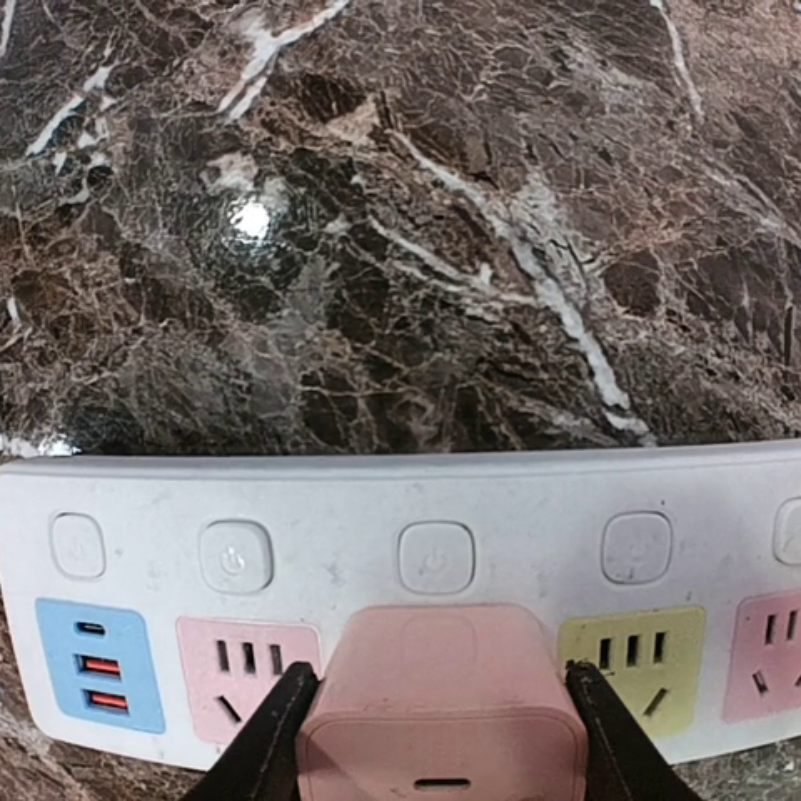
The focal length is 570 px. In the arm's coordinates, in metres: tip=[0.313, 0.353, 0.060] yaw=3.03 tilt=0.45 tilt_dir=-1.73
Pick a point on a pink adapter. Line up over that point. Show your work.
Pink adapter: at (441, 700)
Going straight down, the gripper lands at: (443, 692)
Error right in the image ≈ 0.000 m
Error up in the image ≈ 0.010 m
Image right, in the arm's axes = (cos(yaw), sin(yaw)) = (cos(3.03), sin(3.03)) = (-0.994, 0.111)
Image up, in the arm's axes = (-sin(yaw), cos(yaw)) = (-0.111, -0.994)
Move = error right × image right + error up × image up = 0.000 × (-0.994, 0.111) + 0.010 × (-0.111, -0.994) = (-0.001, -0.010) m
Goal = tip + move = (0.313, 0.353) + (-0.001, -0.010) = (0.312, 0.343) m
Length of the move = √((-0.001)² + (-0.010)²) = 0.010 m
Lined up before moving (within 0.02 m)? 0.010 < 0.02, so yes
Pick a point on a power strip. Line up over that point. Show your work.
Power strip: at (166, 583)
Going straight down, the gripper lands at: (443, 692)
Error right in the image ≈ -0.060 m
Error up in the image ≈ 0.012 m
Image right, in the arm's axes = (cos(yaw), sin(yaw)) = (cos(3.03), sin(3.03)) = (-0.994, 0.111)
Image up, in the arm's axes = (-sin(yaw), cos(yaw)) = (-0.111, -0.994)
Move = error right × image right + error up × image up = -0.060 × (-0.994, 0.111) + 0.012 × (-0.111, -0.994) = (0.058, -0.019) m
Goal = tip + move = (0.313, 0.353) + (0.058, -0.019) = (0.371, 0.334) m
Length of the move = √(0.058² + (-0.019)²) = 0.061 m
Lined up before moving (within 0.02 m)? 0.061 ≥ 0.02, so no
